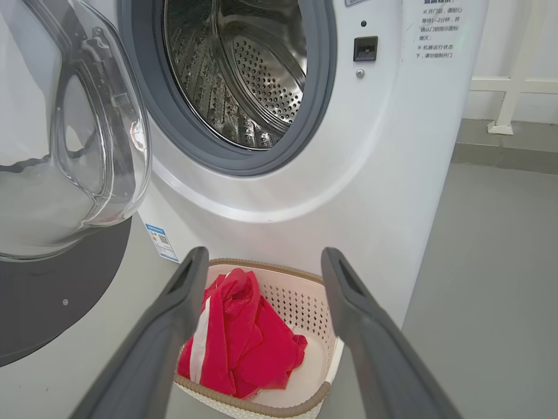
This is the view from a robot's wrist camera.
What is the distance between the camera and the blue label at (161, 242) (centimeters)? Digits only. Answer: 71.2
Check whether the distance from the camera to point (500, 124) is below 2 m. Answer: yes
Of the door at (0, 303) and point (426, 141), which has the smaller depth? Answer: door at (0, 303)
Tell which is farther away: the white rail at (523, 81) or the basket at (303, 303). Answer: white rail
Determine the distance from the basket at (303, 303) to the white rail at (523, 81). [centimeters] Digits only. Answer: 107.7
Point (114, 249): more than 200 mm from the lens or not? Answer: yes
